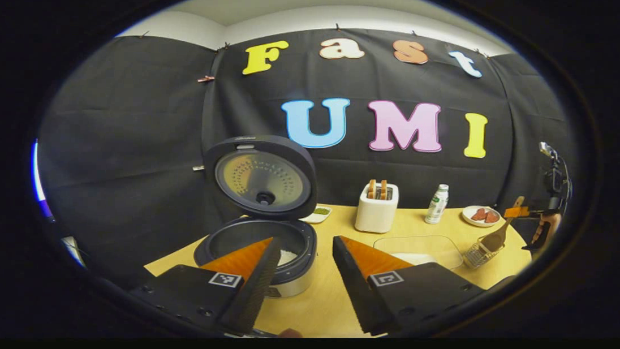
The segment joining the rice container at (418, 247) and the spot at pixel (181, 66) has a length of 1474 mm.
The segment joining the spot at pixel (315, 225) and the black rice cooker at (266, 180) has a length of 371 mm.
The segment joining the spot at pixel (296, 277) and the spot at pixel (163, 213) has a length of 958 mm.
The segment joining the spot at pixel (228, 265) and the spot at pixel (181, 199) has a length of 1054 mm.
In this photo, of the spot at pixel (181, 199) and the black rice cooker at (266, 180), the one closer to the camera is the black rice cooker at (266, 180).
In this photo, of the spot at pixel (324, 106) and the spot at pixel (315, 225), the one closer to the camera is the spot at pixel (315, 225).
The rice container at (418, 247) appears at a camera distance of 439 mm.
